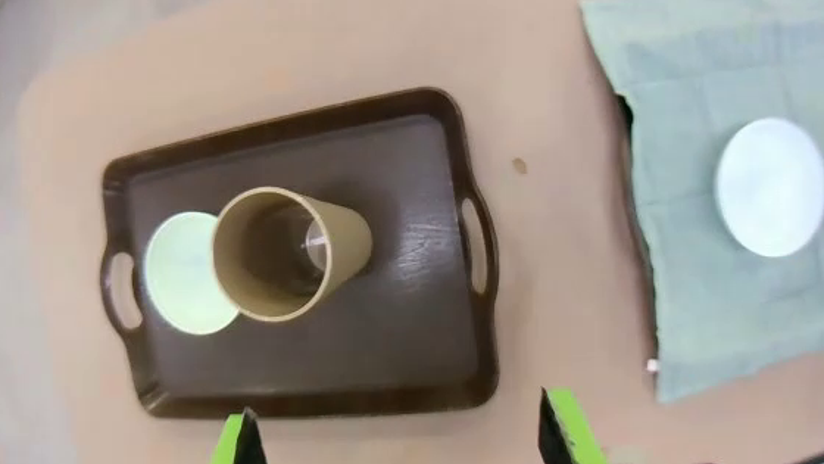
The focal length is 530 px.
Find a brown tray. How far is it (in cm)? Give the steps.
Pixel: (400, 342)
Edges: (280, 118), (317, 415)
Size in pixels = √((317 − 280)² + (415 − 118)²) = 299 px
True size ≈ 28.4 cm
Depth = focal length × true size ÷ size in pixels = 530 × 28.4 ÷ 299 = 50.3 cm
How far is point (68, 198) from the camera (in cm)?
57.9
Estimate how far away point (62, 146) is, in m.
0.581
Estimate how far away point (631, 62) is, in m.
0.414
